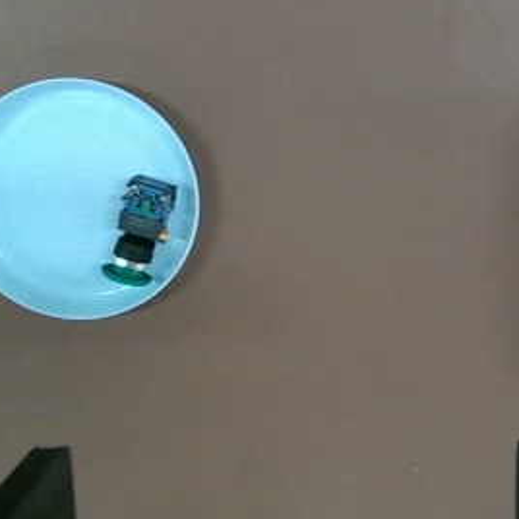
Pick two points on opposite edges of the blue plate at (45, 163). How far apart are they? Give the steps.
Physical size ≈ 18.2 cm
Edges: (74, 80), (74, 318)
Size in the image = 318 − 80 = 238 px
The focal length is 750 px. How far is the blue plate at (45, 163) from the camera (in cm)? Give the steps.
Distance = focal length × physical size / size in the image = 750 × 18.2 / 238 = 57.4 cm
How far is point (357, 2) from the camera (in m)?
0.564
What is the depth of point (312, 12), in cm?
56.4
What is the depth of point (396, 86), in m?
0.574
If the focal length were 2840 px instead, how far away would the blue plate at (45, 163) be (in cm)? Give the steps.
Distance = focal length × physical size / size in the image = 2840 × 18.2 / 238 = 217.2 cm
